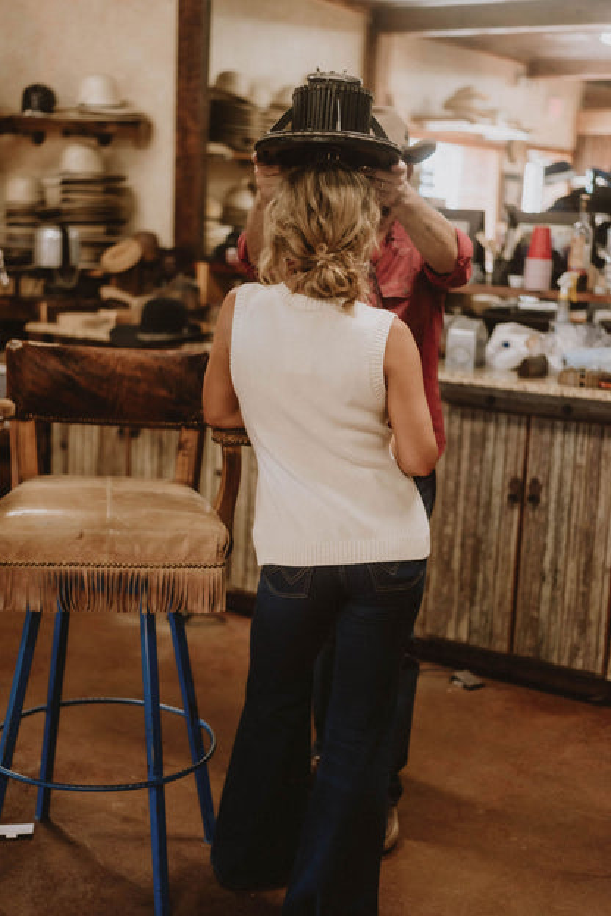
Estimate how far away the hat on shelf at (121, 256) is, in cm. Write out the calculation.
Endpoints: (101, 269), (140, 244)
Actual span: about 19.7 cm
Span in the image = sqrt((140 - 101)^2 + (269 - 244)^2) = 46 px
Focal length: about 1100 px
Depth = focal length * actual span / span in the image = 1100 * 19.7 / 46 = 471.1 cm
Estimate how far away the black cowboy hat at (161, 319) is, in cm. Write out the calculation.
Endpoints: (110, 333), (200, 326)
Actual span: about 32.3 cm
Span in the image = sqrt((200 - 110)^2 + (333 - 326)^2) = 90 px
Depth = focal length * actual span / span in the image = 1100 * 32.3 / 90 = 394.8 cm
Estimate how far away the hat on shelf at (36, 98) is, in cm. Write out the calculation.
Endpoints: (21, 98), (56, 98)
Actual span: about 15.6 cm
Span in the image = 56 - 21 = 35 px
Depth = focal length * actual span / span in the image = 1100 * 15.6 / 35 = 490.3 cm
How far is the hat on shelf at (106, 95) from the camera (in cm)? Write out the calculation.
Endpoints: (77, 104), (128, 104)
Actual span: about 21.8 cm
Span in the image = 128 - 77 = 51 px
Depth = focal length * actual span / span in the image = 1100 * 21.8 / 51 = 470.2 cm
